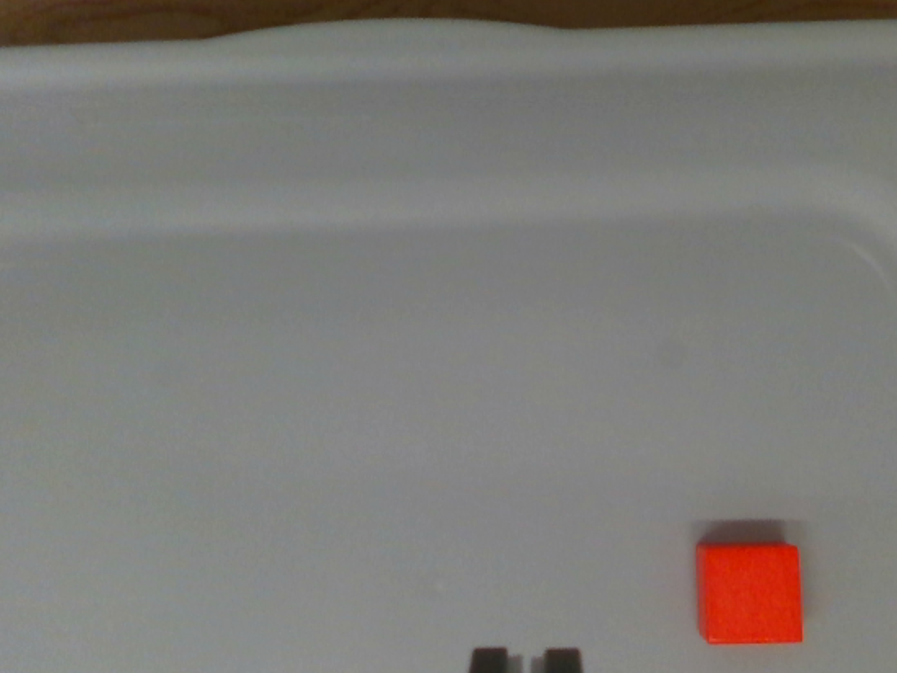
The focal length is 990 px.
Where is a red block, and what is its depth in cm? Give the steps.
Location: (749, 590)
Opposite edges: (698, 593), (799, 593)
Size in the image = 799 − 698 = 101 px
Real size ≈ 4.7 cm
Depth = focal length × real size ÷ size in the image = 990 × 4.7 ÷ 101 = 46.1 cm
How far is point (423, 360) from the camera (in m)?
0.491
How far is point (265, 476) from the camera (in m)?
0.485
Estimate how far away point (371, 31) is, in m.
0.382
